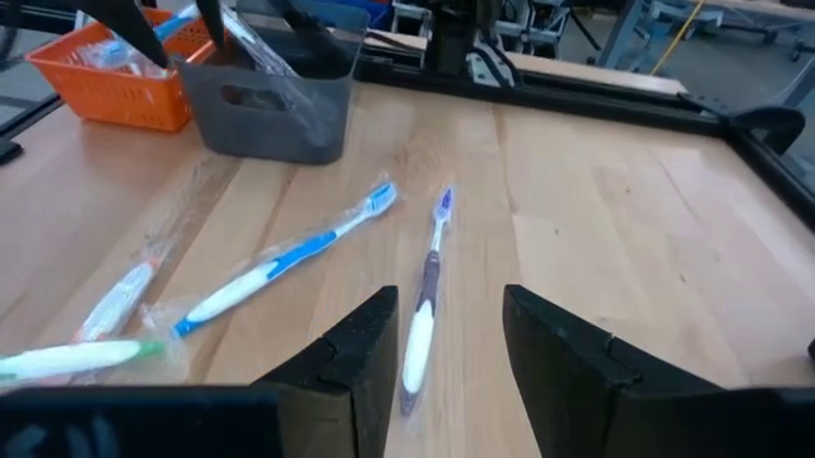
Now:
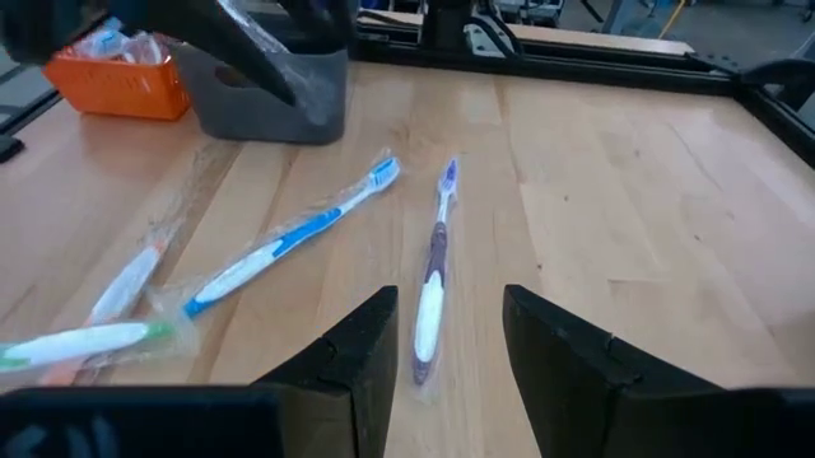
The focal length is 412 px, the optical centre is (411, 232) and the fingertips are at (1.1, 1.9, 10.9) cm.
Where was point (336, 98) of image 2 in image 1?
[338, 120]
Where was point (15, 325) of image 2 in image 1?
[2, 336]
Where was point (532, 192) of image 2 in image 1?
[524, 224]
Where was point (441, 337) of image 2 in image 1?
[429, 368]
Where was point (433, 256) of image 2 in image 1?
[425, 285]
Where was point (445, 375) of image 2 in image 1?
[431, 407]
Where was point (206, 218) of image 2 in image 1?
[202, 234]
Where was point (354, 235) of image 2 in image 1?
[348, 260]
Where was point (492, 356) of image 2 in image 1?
[478, 390]
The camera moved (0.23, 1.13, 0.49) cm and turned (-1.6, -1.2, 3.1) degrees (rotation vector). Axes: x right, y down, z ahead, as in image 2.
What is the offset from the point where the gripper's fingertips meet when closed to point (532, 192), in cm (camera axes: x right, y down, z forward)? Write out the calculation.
Same point in image 1: (524, 224)
Lens distortion: small
With the camera's turn undone = (524, 224) rotated by (1.6, 1.2, -3.1) degrees = (533, 206)
Parallax in y = 206 - 192 = 14 px
Pixels from centre = 206 - 232 = -26 px
Depth = (focal length * move down - pixels from centre * move ahead) / parallax = (412 * 1.13 - (-26) * 0.49) / 14 = (465.56 - (-12.74)) / 14 = 478.3 / 14 = 34.2 cm
Right of the camera = (x - centre x) * depth / focal length = (532 - 411) * 34.2 / 412 = 10.0 cm
Down from the camera = (y - centre y) * depth / focal length = (192 - 232) * 34.2 / 412 = -3.3 cm
Offset = (right, down, depth) - fingertips = (10.0, -3.3, 34.2) - (1.1, 1.9, 10.9) = (8.9, -5.2, 23.3) cm
Between the fingers? no
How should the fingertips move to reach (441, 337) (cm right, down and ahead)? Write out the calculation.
Same point in image 1: (429, 368)
Lens distortion: small
With the camera's turn undone = (429, 368) rotated by (1.6, 1.2, -3.1) degrees = (444, 354)
Parallax in y = 354 - 337 = 17 px
Pixels from centre = 354 - 232 = 122 px
Depth = (focal length * move down - pixels from centre * move ahead) / parallax = (412 * 1.13 - 122 * 0.49) / 17 = (465.56 - 59.78) / 17 = 405.78 / 17 = 23.9 cm
Right of the camera = (x - centre x) * depth / focal length = (441 - 411) * 23.9 / 412 = 1.7 cm
Down from the camera = (y - centre y) * depth / focal length = (337 - 232) * 23.9 / 412 = 6.1 cm
Offset = (right, down, depth) - fingertips = (1.7, 6.1, 23.9) - (1.1, 1.9, 10.9) = (0.6, 4.2, 13.0) cm
Between the fingers? no
